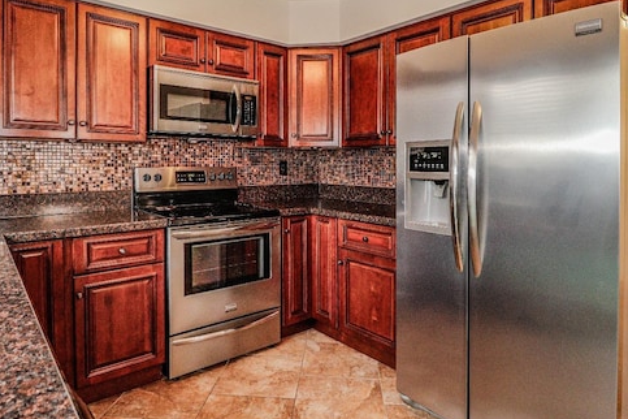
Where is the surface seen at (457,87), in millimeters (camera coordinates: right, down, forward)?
(594, -505, 1980)

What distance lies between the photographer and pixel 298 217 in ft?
10.3

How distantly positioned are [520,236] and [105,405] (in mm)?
2096

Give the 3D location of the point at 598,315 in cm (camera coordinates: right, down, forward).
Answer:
(96, 36, 160)

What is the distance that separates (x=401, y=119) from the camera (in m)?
2.24

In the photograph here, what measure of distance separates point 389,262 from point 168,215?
1263mm

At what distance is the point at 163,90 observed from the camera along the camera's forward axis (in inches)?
109

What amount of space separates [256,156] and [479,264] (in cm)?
213

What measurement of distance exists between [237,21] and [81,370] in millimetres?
2285

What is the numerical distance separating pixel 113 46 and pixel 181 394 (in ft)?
6.36

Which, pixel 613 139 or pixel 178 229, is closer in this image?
pixel 613 139

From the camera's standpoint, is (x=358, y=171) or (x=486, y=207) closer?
(x=486, y=207)

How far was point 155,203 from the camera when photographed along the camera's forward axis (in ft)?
10.1

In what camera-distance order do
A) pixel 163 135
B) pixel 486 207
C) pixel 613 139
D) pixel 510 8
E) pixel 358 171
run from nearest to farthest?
1. pixel 613 139
2. pixel 486 207
3. pixel 510 8
4. pixel 163 135
5. pixel 358 171

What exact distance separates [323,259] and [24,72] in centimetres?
199

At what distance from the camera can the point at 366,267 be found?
9.31 feet

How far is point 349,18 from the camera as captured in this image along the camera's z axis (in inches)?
130

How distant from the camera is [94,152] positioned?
9.41 ft

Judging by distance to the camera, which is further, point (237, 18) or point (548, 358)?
point (237, 18)

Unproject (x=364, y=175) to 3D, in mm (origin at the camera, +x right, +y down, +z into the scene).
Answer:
(386, -263, 3620)

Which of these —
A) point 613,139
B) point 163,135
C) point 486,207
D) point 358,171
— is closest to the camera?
point 613,139

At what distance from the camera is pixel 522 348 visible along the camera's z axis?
181 cm

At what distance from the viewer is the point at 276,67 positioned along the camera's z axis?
133 inches
